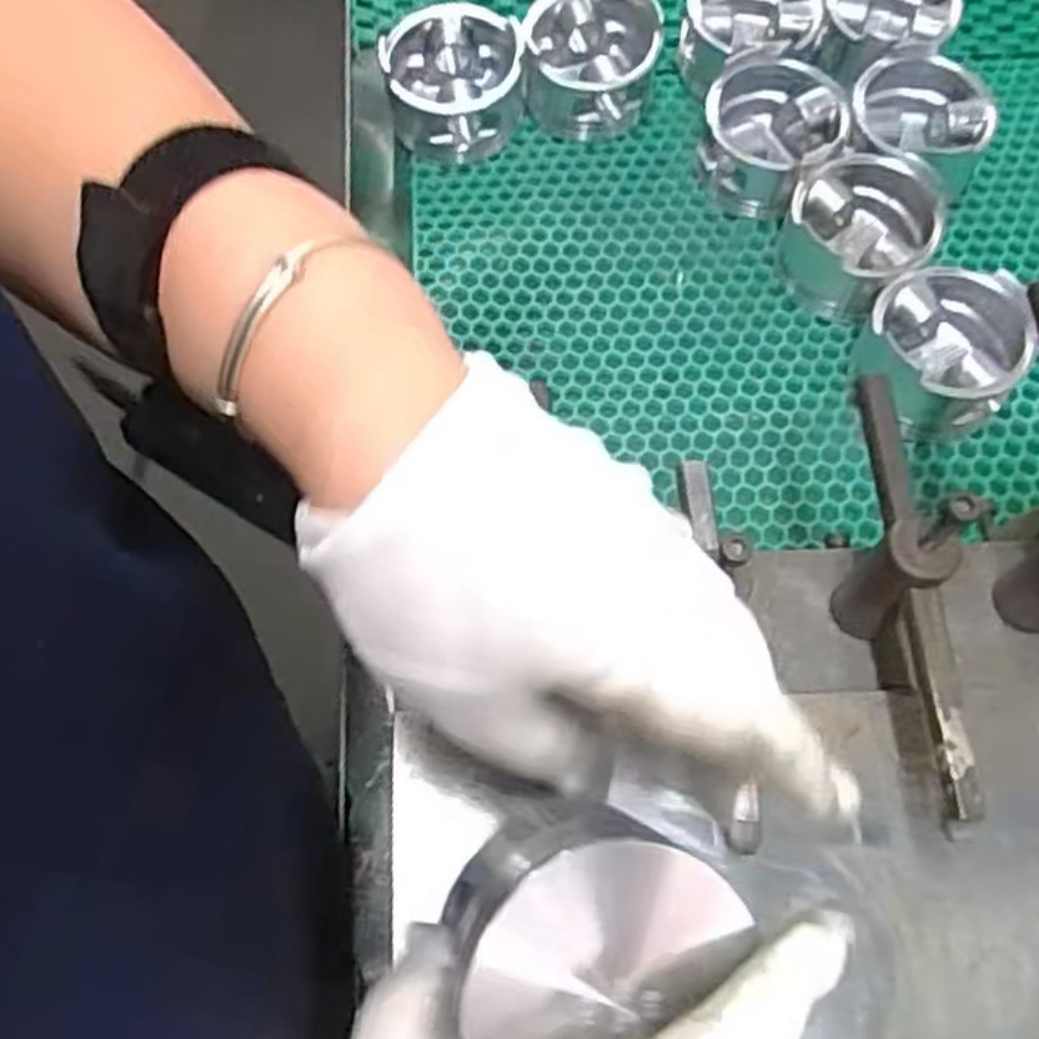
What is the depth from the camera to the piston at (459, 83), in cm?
57.8
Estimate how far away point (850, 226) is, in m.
0.514
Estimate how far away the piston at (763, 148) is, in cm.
56.5
